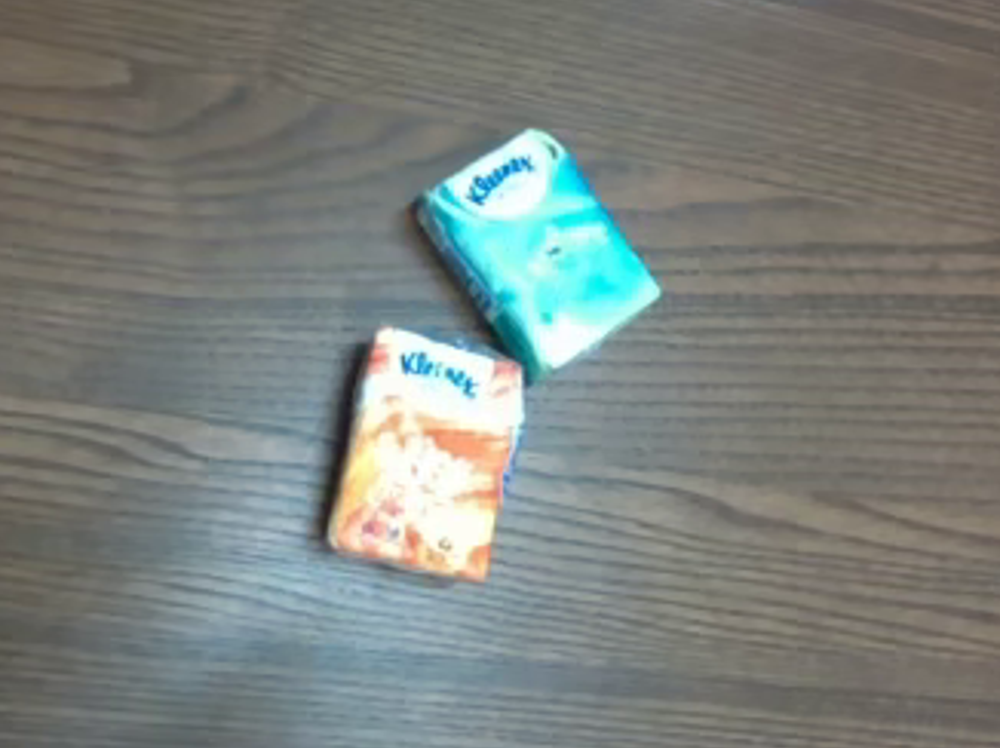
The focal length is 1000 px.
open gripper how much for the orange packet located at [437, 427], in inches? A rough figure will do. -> about 2 inches
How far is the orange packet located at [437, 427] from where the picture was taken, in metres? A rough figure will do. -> about 0.32 metres
